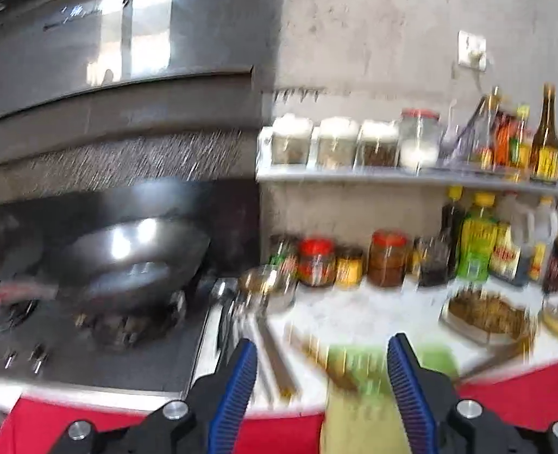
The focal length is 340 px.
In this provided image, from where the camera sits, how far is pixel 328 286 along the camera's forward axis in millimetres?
764

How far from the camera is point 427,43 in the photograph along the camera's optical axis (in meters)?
0.668

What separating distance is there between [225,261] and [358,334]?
1.215ft

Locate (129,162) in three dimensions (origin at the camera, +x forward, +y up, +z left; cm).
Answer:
(73.4, 15.8, 35.8)

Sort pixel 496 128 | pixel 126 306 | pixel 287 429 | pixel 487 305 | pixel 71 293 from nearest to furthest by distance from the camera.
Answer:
1. pixel 287 429
2. pixel 71 293
3. pixel 126 306
4. pixel 487 305
5. pixel 496 128

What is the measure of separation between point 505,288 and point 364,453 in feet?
2.190

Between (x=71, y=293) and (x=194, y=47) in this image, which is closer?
(x=71, y=293)

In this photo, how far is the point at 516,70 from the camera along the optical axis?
676 mm

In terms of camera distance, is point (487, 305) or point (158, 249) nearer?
point (487, 305)

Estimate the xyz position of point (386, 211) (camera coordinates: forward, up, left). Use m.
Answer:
(0.788, 0.040, -0.260)

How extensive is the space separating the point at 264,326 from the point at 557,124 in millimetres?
1004

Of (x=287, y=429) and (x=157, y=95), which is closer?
(x=287, y=429)

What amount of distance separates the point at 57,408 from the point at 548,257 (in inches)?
44.40

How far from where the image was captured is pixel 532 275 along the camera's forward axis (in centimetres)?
72.4

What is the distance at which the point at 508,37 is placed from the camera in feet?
2.128

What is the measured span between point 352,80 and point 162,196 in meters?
0.508

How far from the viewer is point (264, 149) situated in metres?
0.679

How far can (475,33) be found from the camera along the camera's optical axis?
0.653 m

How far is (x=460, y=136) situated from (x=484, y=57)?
273 millimetres

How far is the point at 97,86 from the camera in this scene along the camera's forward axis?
0.623 metres

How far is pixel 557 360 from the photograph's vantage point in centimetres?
42.5

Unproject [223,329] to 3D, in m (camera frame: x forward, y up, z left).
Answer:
(0.612, -0.192, 0.110)

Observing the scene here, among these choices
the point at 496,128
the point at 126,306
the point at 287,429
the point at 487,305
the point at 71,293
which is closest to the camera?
the point at 287,429
